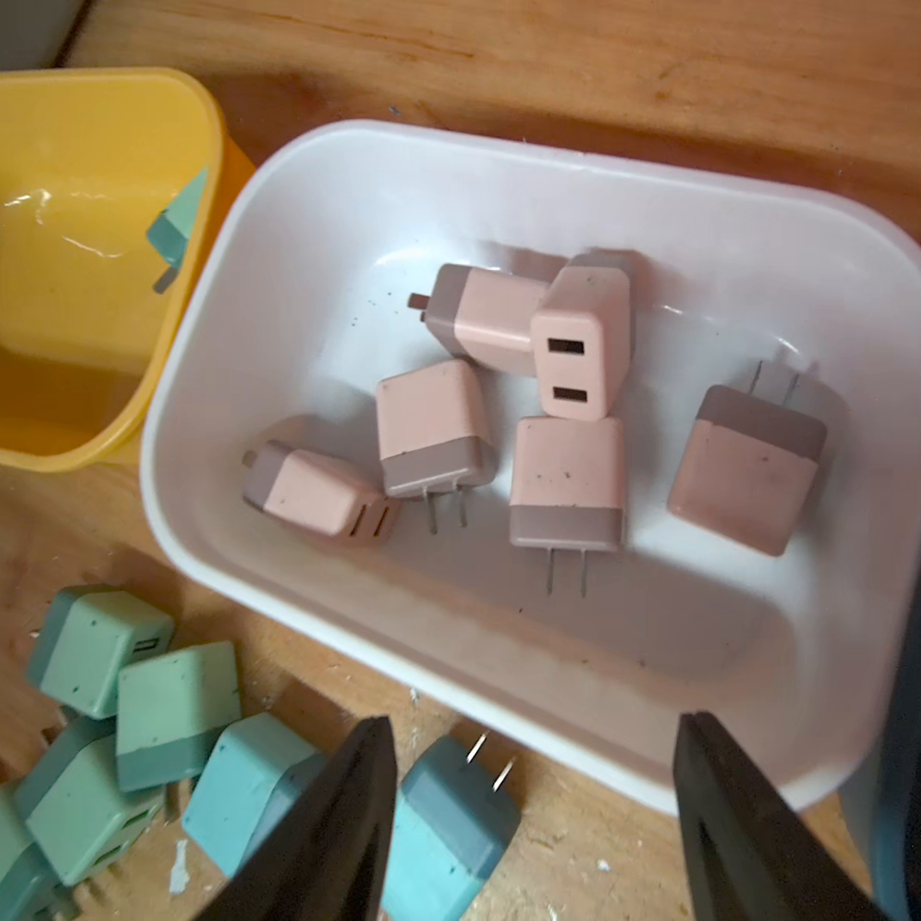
**To center the gripper on the dusty pink plug at x=301, y=487, go left or right?**
Left.

**Lining up with the white bin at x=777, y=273 — what's the left/right and up/down move for the gripper?**
8.1 centimeters to the right / 5.9 centimeters up.

**How far does the TCP still need to travel forward to reach the level of the white bin?**
11.8 centimeters.

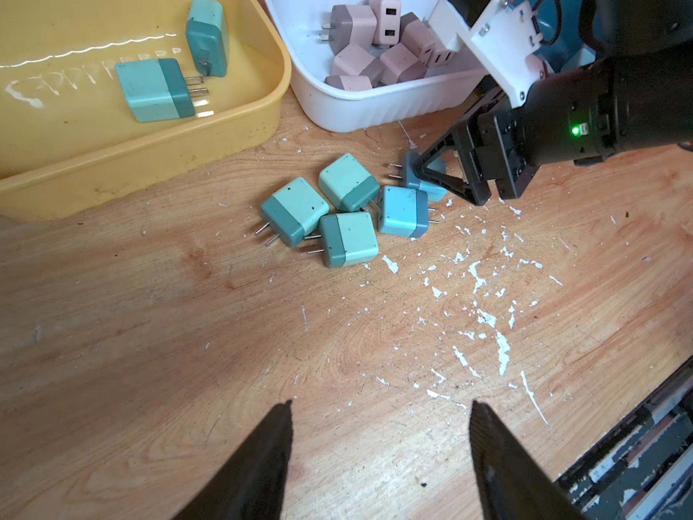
**To center the gripper on the yellow tub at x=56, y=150, go left or right?**
Left.

**Lining up with the white bin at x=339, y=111 — what's the left/right and up/down move for the gripper?**
3.5 centimeters to the left / 7.5 centimeters up.

**How far does the TCP still need to travel forward to reach the level of the yellow tub?**
17.6 centimeters.

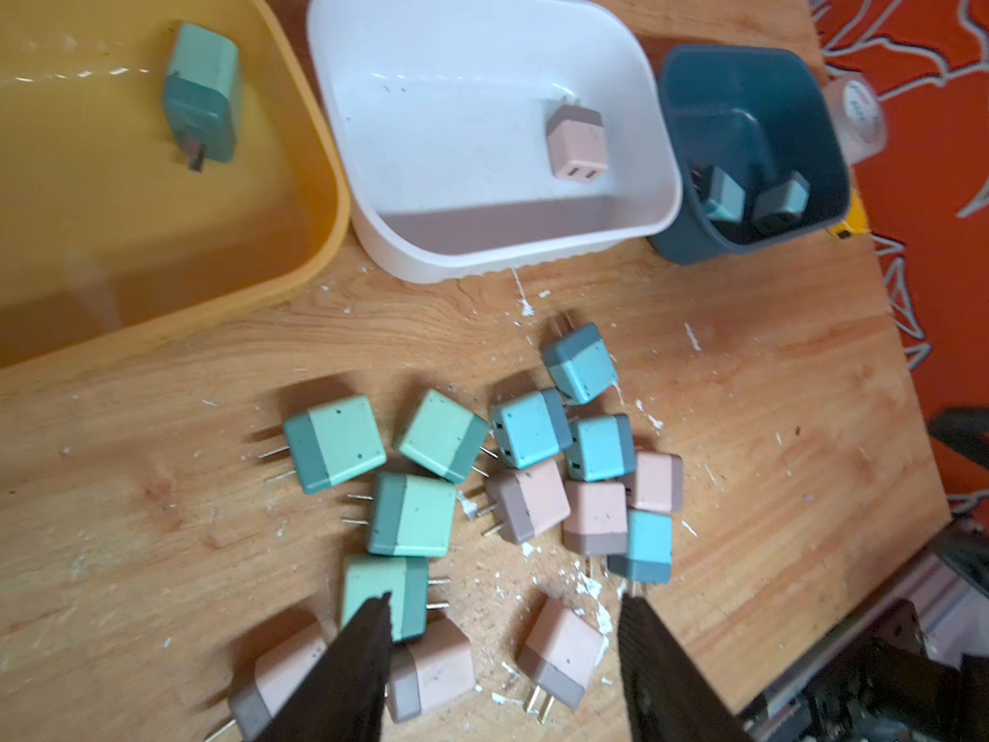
**To center the gripper on the yellow bin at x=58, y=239, go left or right?**
Left.

**Lining up with the mint green plug at x=204, y=70 — what's the left/right and up/down move for the gripper?**
14.8 centimeters to the left / 11.7 centimeters up.

**How far does the TCP still need to travel forward to reach the level of the mint green plug at x=204, y=70?**
19.4 centimeters.

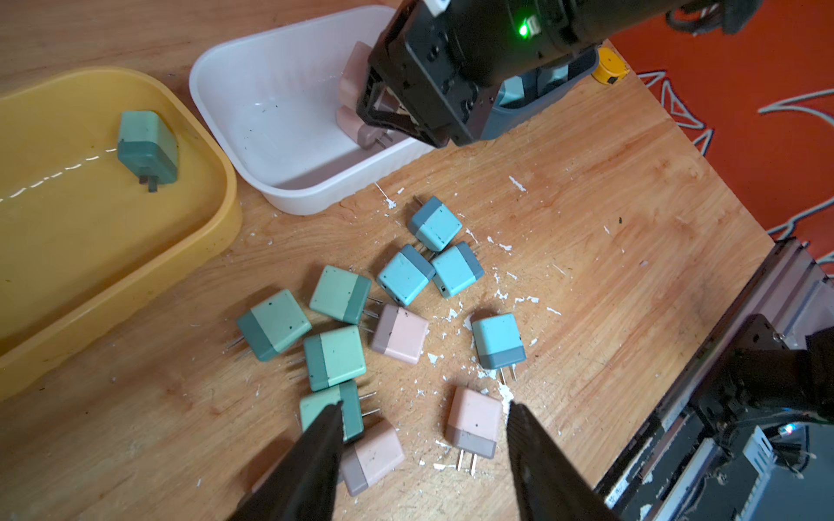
**To center the gripper on the yellow bin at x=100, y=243, go left or right?**
Left.

**Lining up with the mint green plug at x=146, y=153 — what's the left/right and up/down move for the gripper?**
22.9 centimeters to the left / 4.7 centimeters up.

**How far does the TCP still need to travel forward to reach the level of the yellow bin?**
16.3 centimeters.

